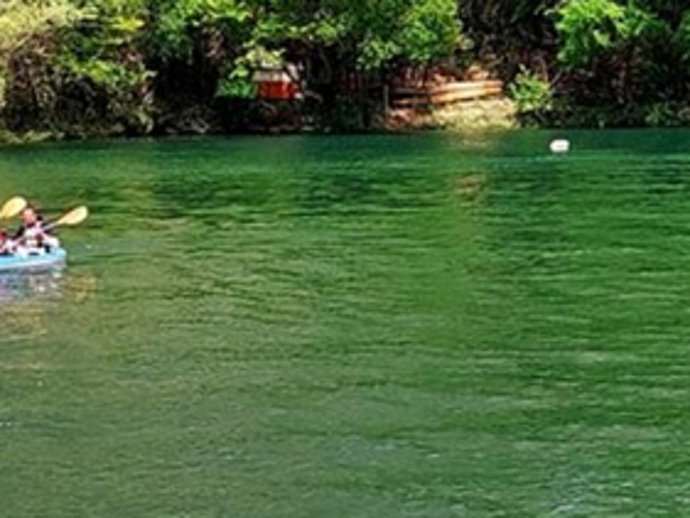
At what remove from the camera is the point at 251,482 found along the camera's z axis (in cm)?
1924

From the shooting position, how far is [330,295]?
31.3 metres

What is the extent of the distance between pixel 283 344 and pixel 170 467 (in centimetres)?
704

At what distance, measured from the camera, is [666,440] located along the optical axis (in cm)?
2006

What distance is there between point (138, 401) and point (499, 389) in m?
4.61

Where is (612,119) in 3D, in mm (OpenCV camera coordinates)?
(11641, -6104, 79036)

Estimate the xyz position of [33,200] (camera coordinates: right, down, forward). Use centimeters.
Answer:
(-841, -158, 5051)

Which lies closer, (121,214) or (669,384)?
(669,384)

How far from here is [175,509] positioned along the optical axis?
724 inches

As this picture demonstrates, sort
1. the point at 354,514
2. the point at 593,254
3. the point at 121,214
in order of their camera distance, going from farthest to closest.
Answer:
1. the point at 121,214
2. the point at 593,254
3. the point at 354,514

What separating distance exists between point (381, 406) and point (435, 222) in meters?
19.7

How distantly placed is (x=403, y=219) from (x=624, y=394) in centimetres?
2050

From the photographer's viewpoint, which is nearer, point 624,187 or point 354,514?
point 354,514

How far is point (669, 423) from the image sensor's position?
2079 centimetres

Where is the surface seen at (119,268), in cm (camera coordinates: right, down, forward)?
(-442, 20, 3643)

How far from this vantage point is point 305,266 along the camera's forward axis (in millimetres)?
35289

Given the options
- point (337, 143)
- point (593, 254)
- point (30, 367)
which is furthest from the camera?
point (337, 143)

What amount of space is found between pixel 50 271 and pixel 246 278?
15.9ft

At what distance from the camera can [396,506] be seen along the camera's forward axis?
18.0m

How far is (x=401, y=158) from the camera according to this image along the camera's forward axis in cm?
6292

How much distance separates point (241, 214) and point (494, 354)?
20796mm

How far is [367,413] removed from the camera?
22.0 meters

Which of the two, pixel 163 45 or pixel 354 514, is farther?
pixel 163 45
